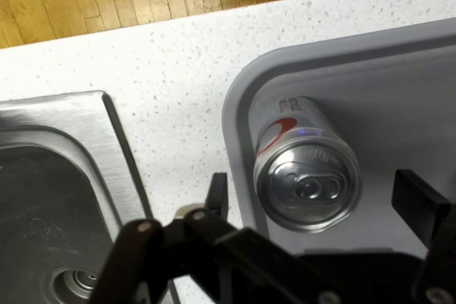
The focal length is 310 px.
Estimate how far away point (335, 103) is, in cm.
24.9
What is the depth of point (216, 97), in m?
0.252
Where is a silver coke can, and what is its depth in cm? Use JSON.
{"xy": [307, 173], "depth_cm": 15.5}
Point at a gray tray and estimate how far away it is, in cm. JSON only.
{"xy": [416, 83], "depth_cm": 24.3}
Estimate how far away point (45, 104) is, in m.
0.253
